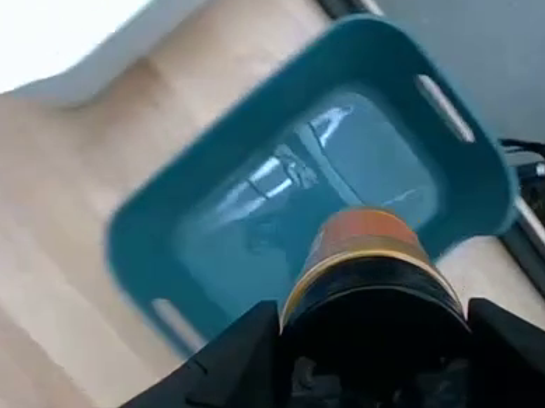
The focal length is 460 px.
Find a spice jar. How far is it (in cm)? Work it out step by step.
Location: (367, 344)
Edge pixels: (282, 343), (468, 343)
Span in the image = 468 - 282 = 186 px
Real span ~ 3.8 cm
Distance from the camera = focal length * real span / span in the image = 460 * 3.8 / 186 = 9.4 cm
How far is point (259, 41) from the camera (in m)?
0.30
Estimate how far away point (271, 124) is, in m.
0.28
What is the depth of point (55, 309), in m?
0.31
